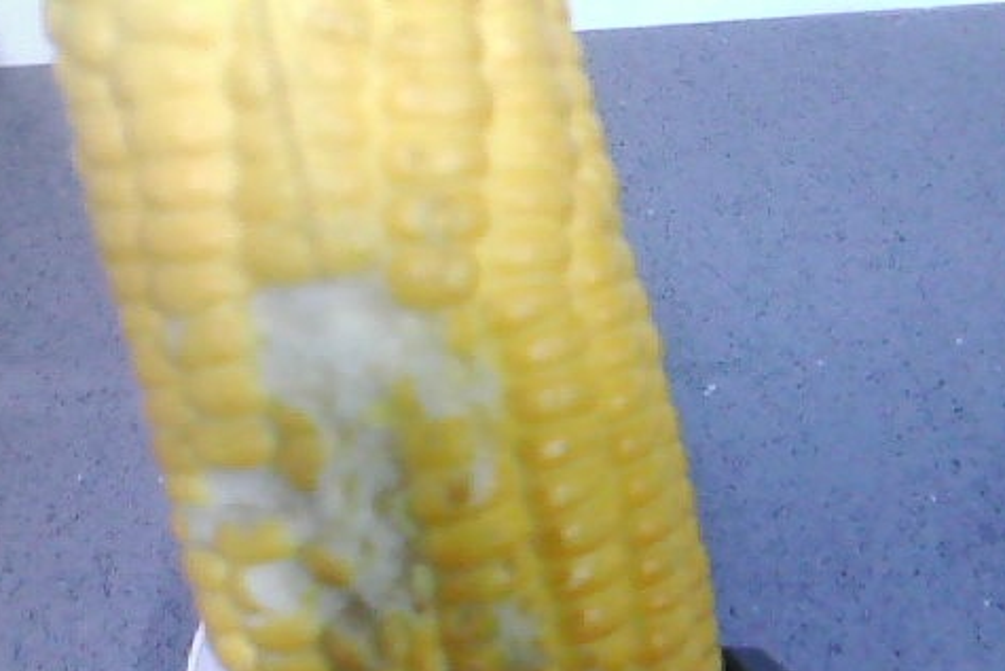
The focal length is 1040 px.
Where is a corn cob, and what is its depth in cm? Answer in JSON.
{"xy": [396, 354], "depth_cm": 8.9}
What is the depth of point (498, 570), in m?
0.095
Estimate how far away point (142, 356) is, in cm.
9.3
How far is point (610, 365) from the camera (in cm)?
9.6
